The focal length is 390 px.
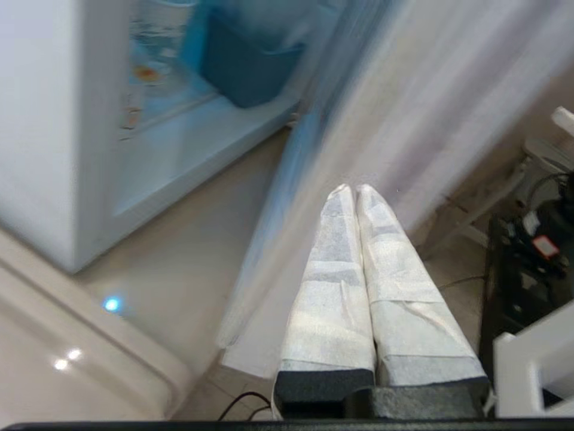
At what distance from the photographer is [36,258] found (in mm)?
289

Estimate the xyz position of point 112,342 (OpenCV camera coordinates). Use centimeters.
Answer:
(-11.5, 8.4, 26.7)

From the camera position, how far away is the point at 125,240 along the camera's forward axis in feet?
1.144

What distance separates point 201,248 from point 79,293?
11.6 centimetres

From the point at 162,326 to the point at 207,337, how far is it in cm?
3.7

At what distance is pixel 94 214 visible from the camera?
269 mm

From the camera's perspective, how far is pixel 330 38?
46.3 cm

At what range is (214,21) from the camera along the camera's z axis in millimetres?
393

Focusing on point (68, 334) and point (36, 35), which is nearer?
point (36, 35)

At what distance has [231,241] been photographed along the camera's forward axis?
1.300ft

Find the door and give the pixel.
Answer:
(391, 108)

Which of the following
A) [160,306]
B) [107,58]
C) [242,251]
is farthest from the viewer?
[242,251]

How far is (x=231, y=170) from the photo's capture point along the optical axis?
462mm

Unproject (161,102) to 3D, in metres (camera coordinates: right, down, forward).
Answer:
(-0.127, -0.115, 0.409)

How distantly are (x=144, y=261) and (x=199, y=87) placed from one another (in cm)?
21.3

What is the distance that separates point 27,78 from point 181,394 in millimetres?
207

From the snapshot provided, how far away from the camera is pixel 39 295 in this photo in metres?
0.272

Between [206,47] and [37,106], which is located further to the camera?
[206,47]
